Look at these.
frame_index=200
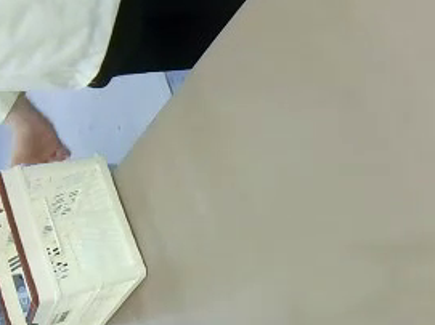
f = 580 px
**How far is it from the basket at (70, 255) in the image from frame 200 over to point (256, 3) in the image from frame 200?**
Approx. 54.8 cm

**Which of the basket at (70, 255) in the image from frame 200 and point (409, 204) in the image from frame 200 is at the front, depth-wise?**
Point (409, 204) in the image from frame 200

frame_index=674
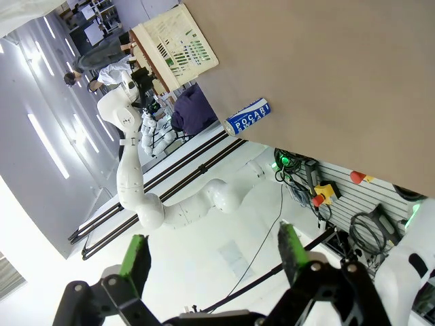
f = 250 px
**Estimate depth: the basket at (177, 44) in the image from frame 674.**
Approx. 72.4 cm

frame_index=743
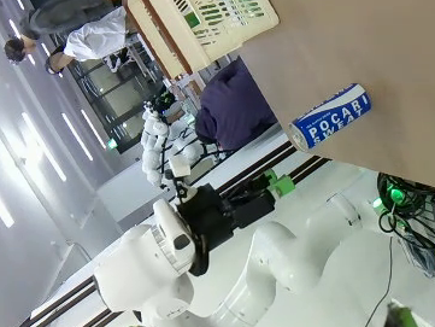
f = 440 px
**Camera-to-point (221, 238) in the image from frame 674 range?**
Approx. 144.8 cm

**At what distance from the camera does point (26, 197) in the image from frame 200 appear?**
Approx. 95.3 cm

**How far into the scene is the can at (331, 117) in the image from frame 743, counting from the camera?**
Approx. 65.5 cm

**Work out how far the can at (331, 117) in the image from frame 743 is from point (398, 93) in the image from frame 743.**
Approx. 11.6 cm

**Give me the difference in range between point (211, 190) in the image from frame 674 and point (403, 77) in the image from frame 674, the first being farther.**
Approx. 81.8 cm

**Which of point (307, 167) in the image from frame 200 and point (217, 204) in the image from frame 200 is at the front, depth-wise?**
Point (307, 167) in the image from frame 200

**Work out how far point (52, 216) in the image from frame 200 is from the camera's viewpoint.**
Approx. 95.9 cm

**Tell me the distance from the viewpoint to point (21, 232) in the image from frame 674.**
Approx. 169.0 cm

